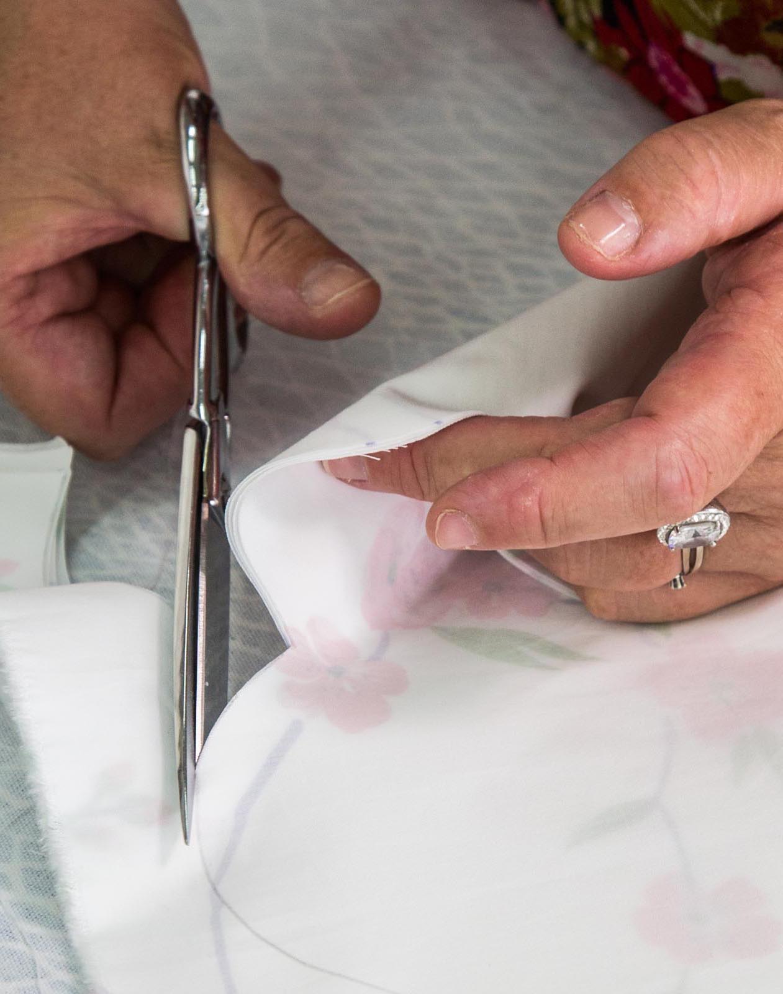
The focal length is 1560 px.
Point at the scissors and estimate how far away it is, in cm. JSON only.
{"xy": [203, 477], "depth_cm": 35.5}
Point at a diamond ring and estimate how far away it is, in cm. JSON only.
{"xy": [695, 538], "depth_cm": 34.4}
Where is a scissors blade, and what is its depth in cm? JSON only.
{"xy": [186, 621], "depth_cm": 33.0}
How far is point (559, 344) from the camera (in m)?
0.366
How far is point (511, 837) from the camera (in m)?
0.308
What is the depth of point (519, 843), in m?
0.307
